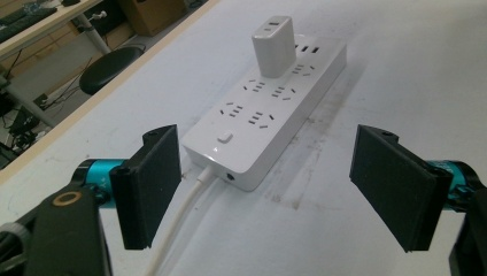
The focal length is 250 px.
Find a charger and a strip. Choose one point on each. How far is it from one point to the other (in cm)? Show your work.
Charger: pixel (275, 46), depth ~ 25.7 cm
Strip: pixel (259, 121), depth ~ 24.2 cm
Difference in the image plane ~ 8.0 cm
Depth difference = 25.7 - 24.2 = 1.5 cm
Total distance = sqrt(difference in the image plane**2 + depth difference**2) = sqrt(8.0**2 + 1.5**2) = 8.1 cm
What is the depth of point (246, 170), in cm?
20.8
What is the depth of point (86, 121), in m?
0.383
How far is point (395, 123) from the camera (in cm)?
23.6
